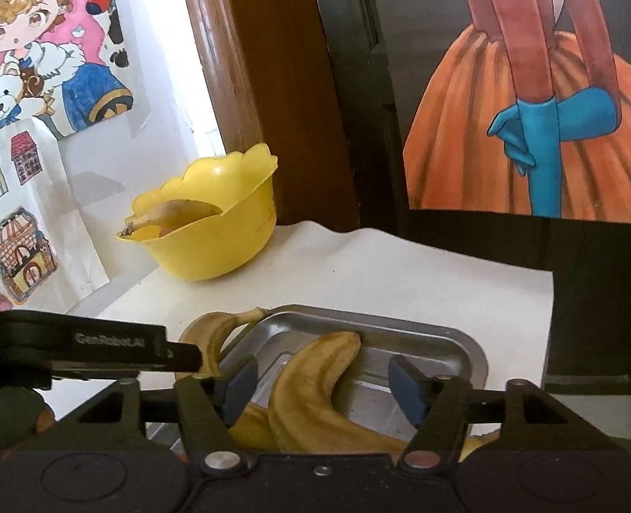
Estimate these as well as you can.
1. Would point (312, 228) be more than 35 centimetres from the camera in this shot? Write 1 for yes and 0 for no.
1
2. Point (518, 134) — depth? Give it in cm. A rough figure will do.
~49 centimetres.
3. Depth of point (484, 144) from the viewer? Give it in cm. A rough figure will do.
~52 centimetres.
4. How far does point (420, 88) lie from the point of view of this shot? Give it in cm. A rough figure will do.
~52 centimetres.
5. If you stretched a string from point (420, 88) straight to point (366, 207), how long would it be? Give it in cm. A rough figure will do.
~27 centimetres.
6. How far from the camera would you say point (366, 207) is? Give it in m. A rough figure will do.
~0.69 metres.
